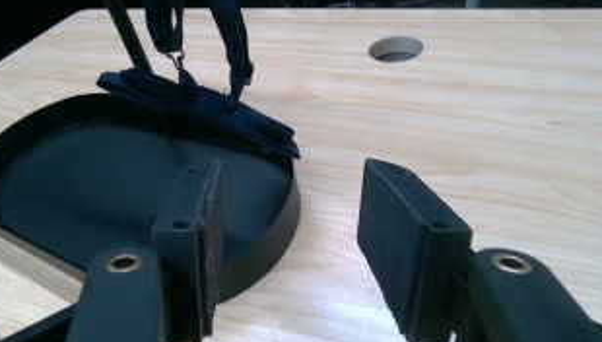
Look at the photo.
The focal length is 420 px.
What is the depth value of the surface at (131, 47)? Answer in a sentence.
That's 293 mm.
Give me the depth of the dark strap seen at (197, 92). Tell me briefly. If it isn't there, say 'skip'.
Around 230 mm.
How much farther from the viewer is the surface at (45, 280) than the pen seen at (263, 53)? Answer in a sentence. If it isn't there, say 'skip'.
skip
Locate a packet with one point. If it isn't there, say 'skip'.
skip
